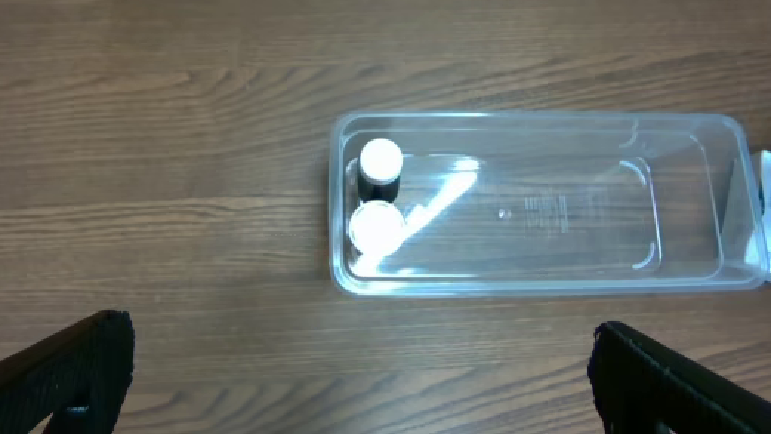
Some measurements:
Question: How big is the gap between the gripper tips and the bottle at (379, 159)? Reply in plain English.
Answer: About 23.6 centimetres straight-line.

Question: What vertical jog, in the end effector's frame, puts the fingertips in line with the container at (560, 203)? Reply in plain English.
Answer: Shift 15.4 centimetres down.

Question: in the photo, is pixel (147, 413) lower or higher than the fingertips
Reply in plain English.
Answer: In the photo, pixel (147, 413) appears lower than the fingertips.

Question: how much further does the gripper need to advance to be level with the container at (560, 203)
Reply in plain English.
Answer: Roughly 31.8 centimetres ahead of the tips.

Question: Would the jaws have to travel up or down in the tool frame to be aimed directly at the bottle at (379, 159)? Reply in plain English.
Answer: Shift down.

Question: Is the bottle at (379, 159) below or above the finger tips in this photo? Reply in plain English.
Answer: In the photo, the bottle at (379, 159) is above the finger tips.

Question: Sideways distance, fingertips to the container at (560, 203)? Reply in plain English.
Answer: Roughly 18.6 centimetres right for the container at (560, 203).

